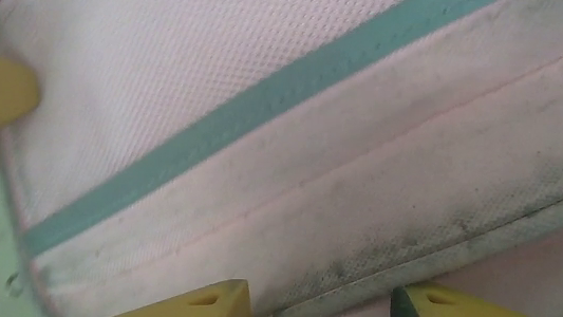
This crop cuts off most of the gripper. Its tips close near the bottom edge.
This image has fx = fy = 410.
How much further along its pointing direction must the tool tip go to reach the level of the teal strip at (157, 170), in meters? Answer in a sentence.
Measured along the approach axis, the fingertips are short of the teal strip at (157, 170) by 0.038 m.

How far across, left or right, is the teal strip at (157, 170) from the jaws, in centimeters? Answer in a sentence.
Seen from the wrist camera, the teal strip at (157, 170) is offset from the fingertips by 5.1 cm left.

